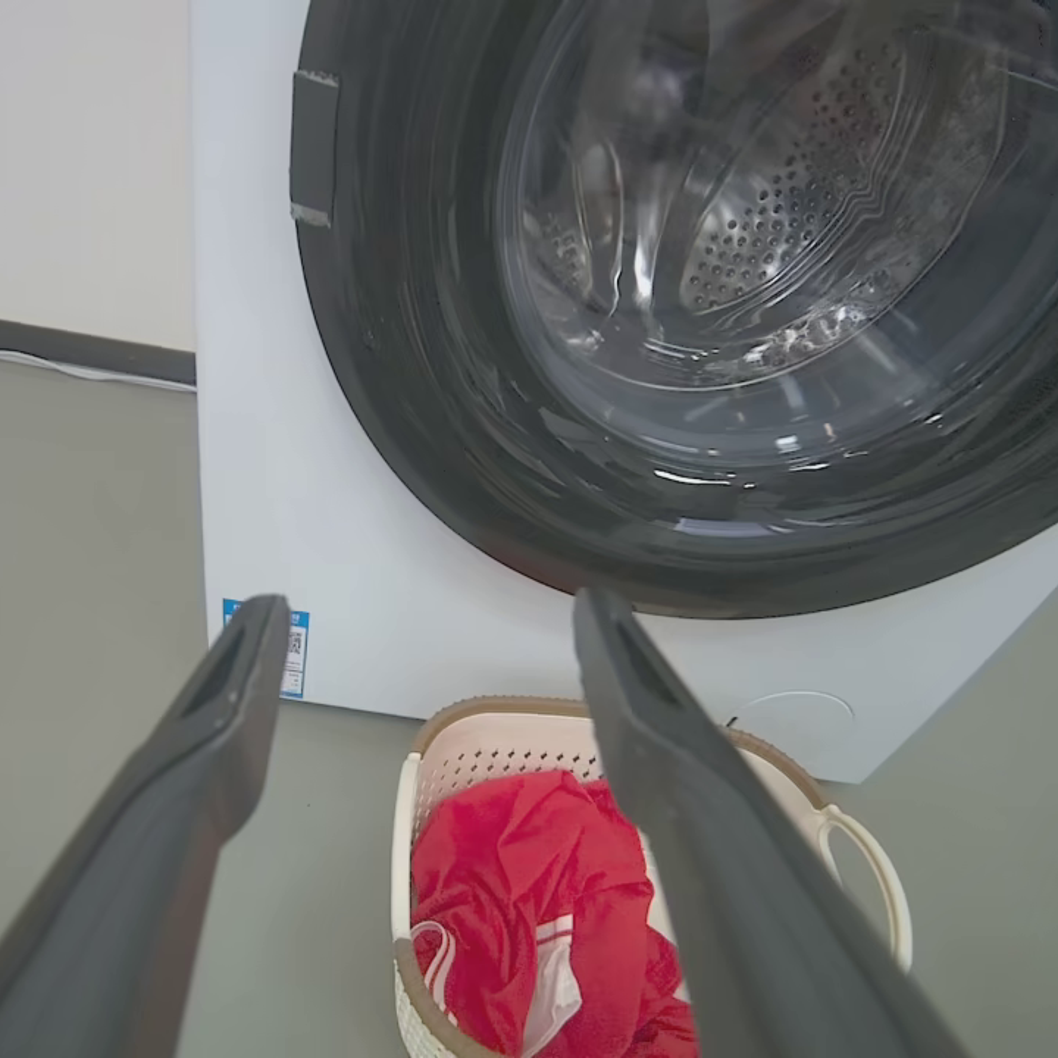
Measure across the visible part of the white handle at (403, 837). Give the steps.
True span: about 11.5 cm
Edges: (399, 938), (408, 754)
Span in the image = sqrt((408 - 399)^2 + (938 - 754)^2) = 184 px
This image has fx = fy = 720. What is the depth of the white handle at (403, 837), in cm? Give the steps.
Distance = focal length * true span / span in the image = 720 * 11.5 / 184 = 45.0 cm
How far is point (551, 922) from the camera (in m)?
0.485
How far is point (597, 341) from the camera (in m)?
0.454
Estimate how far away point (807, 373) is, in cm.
46.1
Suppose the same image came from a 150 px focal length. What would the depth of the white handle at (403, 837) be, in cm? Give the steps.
Distance = focal length * true span / span in the image = 150 * 11.5 / 184 = 9.4 cm
